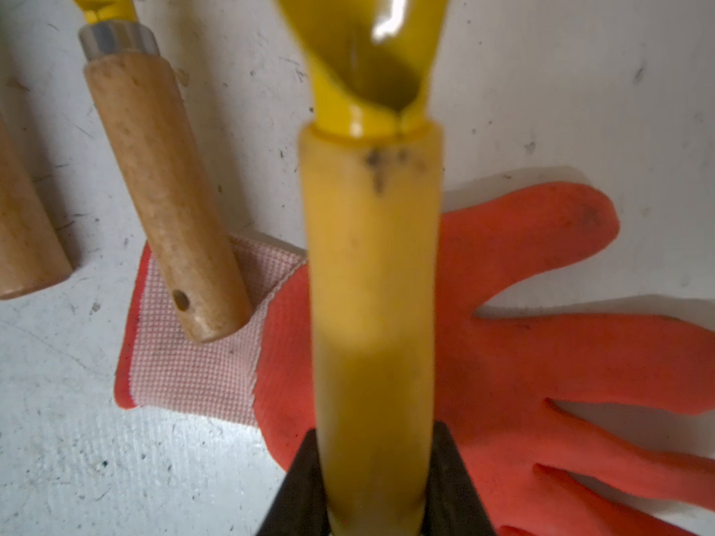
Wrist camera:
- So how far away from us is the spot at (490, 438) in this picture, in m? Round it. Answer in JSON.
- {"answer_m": 0.11}
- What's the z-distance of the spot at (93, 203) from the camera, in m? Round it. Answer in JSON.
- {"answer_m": 0.13}
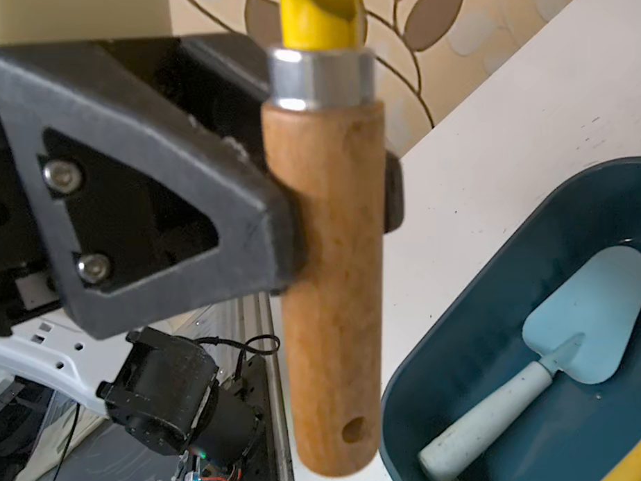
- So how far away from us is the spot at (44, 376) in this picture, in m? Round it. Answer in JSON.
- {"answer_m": 0.39}
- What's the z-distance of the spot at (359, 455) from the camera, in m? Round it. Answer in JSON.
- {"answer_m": 0.10}
